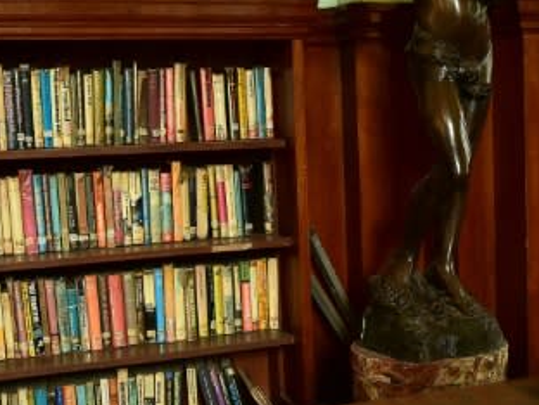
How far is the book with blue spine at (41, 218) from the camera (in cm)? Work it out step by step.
Endpoints: (39, 173), (45, 253)
Physical span: about 21.4 cm
Apparent span = sqrt((45 - 39)^2 + (253 - 173)^2) = 80 px
Focal length: about 930 px
Distance = focal length * physical span / apparent span = 930 * 21.4 / 80 = 248.8 cm
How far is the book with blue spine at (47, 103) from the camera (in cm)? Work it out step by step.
Endpoints: (46, 69), (48, 147)
Physical span: about 21.1 cm
Apparent span = sqrt((48 - 46)^2 + (147 - 69)^2) = 78 px
Distance = focal length * physical span / apparent span = 930 * 21.1 / 78 = 251.6 cm
